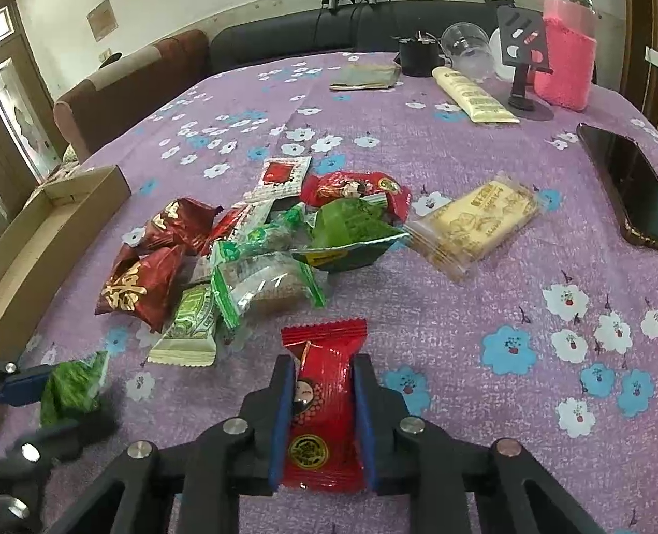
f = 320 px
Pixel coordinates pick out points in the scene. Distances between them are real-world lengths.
[INFO] Euclidean distance point x=545, y=421 to point x=313, y=273: 12.5 cm
[INFO] camera range gap point x=313, y=273 over point x=459, y=364: 3.4 cm
[INFO] point x=370, y=223 camera distance: 14.5 cm
[INFO] point x=572, y=340 depth: 11.3 cm
[INFO] estimated depth of point x=545, y=421: 9.4 cm
